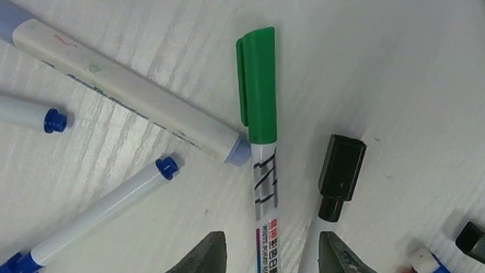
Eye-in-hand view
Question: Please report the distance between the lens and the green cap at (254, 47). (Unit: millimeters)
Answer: about 150 mm

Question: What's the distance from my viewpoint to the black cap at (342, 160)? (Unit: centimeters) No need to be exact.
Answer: about 16 cm

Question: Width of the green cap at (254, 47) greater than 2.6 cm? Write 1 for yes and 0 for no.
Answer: 0

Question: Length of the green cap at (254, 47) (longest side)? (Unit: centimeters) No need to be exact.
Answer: about 4 cm

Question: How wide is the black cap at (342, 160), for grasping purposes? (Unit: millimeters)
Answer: about 13 mm

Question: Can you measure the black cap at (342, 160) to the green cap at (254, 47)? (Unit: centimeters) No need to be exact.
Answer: about 5 cm

